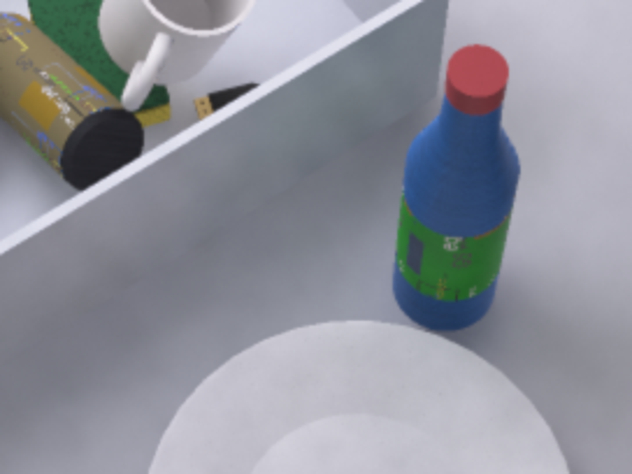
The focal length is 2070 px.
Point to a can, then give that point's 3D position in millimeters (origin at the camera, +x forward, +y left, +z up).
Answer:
(49,101), at (1155, 149, 76)

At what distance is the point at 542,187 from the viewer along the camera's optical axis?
4.058 ft

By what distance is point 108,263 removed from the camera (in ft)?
3.808

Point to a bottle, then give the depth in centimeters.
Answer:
[456,198], 106.1 centimeters

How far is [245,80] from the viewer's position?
126.5 cm

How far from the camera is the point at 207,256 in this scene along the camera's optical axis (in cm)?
121.1

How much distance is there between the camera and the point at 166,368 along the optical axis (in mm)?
1177

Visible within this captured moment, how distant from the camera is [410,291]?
116.7cm

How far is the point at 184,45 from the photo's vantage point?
113.4 centimetres

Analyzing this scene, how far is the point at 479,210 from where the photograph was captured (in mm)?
1068
